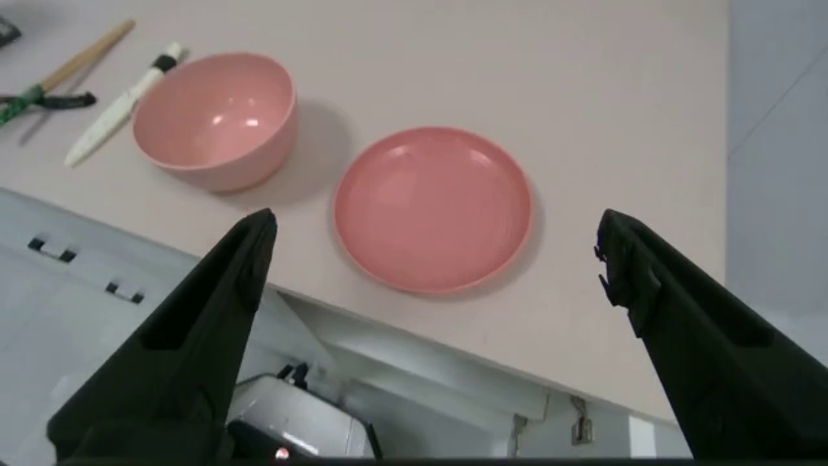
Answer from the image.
[request] Which side should I shove the pink bowl at pixel x=216, y=123 from, left or right, so it slides out of the frame across the closer side edge?
[reply] Right.
[request] What sign is the pink bowl at pixel x=216, y=123's horizontal offset from centre if leftward counts as positive, negative or positive?
[reply] Positive.
